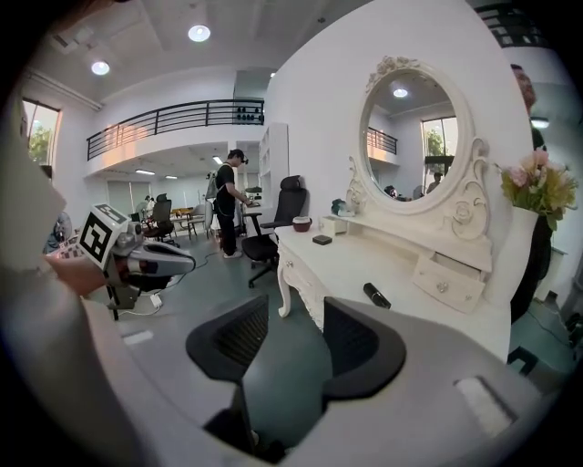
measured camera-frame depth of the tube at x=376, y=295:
244 millimeters.
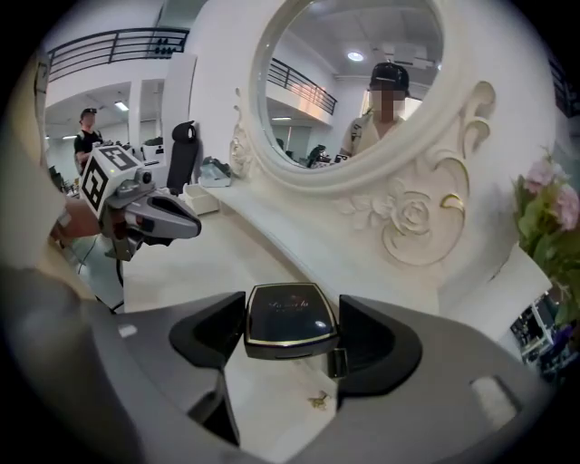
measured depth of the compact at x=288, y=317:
95 millimeters.
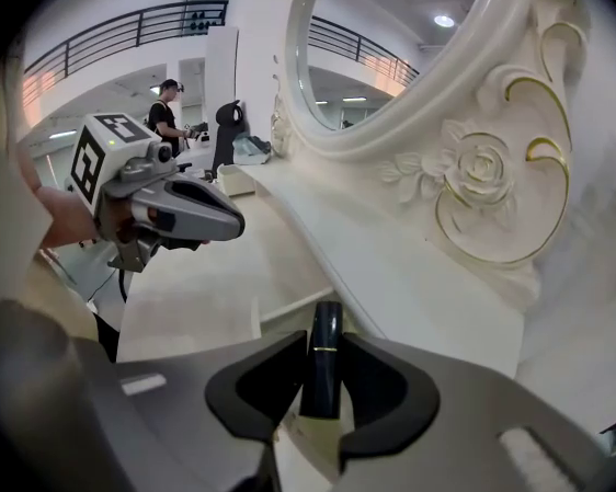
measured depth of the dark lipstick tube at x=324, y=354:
94 millimeters.
